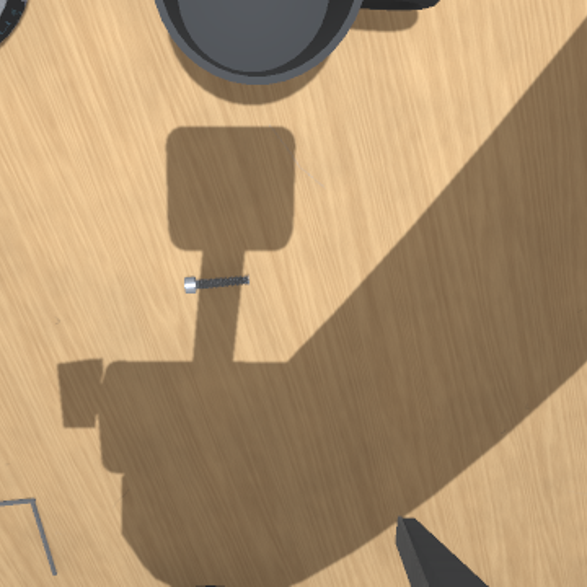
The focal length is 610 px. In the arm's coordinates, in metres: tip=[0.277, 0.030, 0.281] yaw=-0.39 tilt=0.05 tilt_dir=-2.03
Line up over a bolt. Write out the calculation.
Bolt: at (217, 282)
Going straight down, the gripper lands at: (216, 252)
Offset right in the picture ≈ 0.001 m
Offset up in the picture ≈ -0.016 m
Picture right, in the arm's axes = (cos(yaw), sin(yaw)) = (cos(-0.39), sin(-0.39)) = (0.925, -0.380)
Picture up, in the arm's axes = (-sin(yaw), cos(yaw)) = (0.380, 0.925)
Move = offset right × picture right + offset up × picture up = 0.001 × (0.925, -0.380) + (-0.016) × (0.380, 0.925) = (-0.005, -0.015) m
Target = tip + move = (0.277, 0.030) + (-0.005, -0.015) = (0.272, 0.015) m
Distance to move = √((-0.005)² + (-0.015)²) = 0.016 m
Lined up before moving (within 0.02 m)? 0.016 < 0.02, so yes
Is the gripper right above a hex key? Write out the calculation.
Hex key: at (39, 525)
Going straight down, the gripper lands at: (216, 252)
Offset right in the picture ≈ -0.119 m
Offset up in the picture ≈ -0.189 m
Picture right, in the arm's axes = (cos(yaw), sin(yaw)) = (cos(-0.39), sin(-0.39)) = (0.925, -0.380)
Picture up, in the arm's axes = (-sin(yaw), cos(yaw)) = (0.380, 0.925)
Move = offset right × picture right + offset up × picture up = -0.119 × (0.925, -0.380) + (-0.189) × (0.380, 0.925) = (-0.182, -0.130) m
Target = tip + move = (0.277, 0.030) + (-0.182, -0.130) = (0.095, -0.100) m
Distance to move = √((-0.182)² + (-0.130)²) = 0.224 m
Lined up (within 0.02 m)? 0.224 ≥ 0.02, so no
